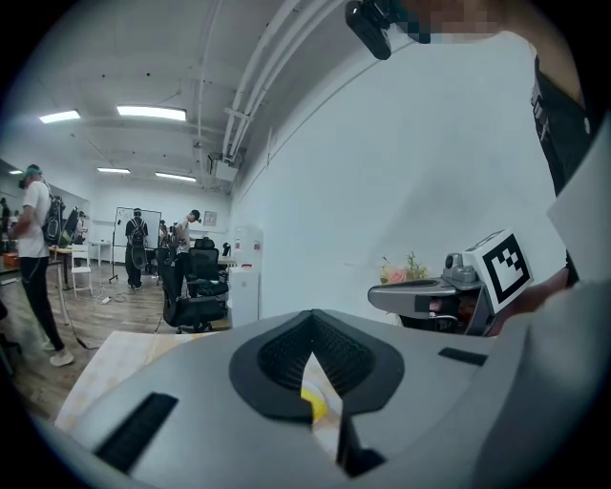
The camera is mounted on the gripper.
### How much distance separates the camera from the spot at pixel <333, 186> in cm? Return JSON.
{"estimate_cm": 67.5}

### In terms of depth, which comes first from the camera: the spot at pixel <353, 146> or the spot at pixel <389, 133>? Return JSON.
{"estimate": "spot at pixel <389, 133>"}

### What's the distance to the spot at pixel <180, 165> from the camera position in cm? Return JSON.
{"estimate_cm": 256.6}

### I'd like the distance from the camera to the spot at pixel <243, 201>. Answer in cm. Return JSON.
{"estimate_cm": 230.0}

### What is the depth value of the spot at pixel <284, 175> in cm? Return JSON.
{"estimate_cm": 113.4}

